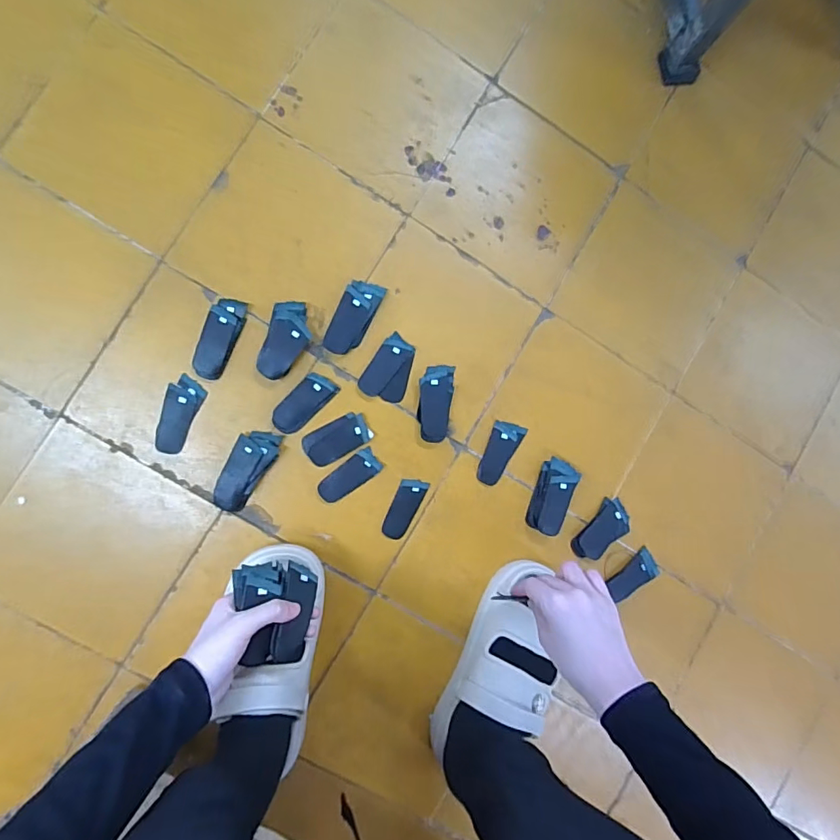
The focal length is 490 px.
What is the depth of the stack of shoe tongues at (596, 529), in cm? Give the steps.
Edges: (619, 500), (576, 555)
True size ≈ 8.9 cm
Size in the image = √((619 − 576)² + (555 − 500)²) = 70 px
Depth = focal length × true size ÷ size in the image = 490 × 8.9 ÷ 70 = 62.3 cm
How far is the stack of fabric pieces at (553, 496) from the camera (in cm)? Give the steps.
Edges: (566, 461), (538, 532)
True size ≈ 9.3 cm
Size in the image = √((566 − 538)² + (532 − 461)²) = 76 px
Depth = focal length × true size ÷ size in the image = 490 × 9.3 ÷ 76 = 60.0 cm
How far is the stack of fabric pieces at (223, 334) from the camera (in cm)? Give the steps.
Edges: (233, 299), (204, 379)
True size ≈ 9.5 cm
Size in the image = √((233 − 204)² + (379 − 299)²) = 85 px
Depth = focal length × true size ÷ size in the image = 490 × 9.5 ÷ 85 = 54.8 cm
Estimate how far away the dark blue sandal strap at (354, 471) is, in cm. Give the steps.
Edges: (320, 498), (376, 456)
True size ≈ 8.1 cm
Size in the image = √((376 − 320)² + (498 − 456)²) = 70 px
Depth = focal length × true size ÷ size in the image = 490 × 8.1 ÷ 70 = 56.7 cm
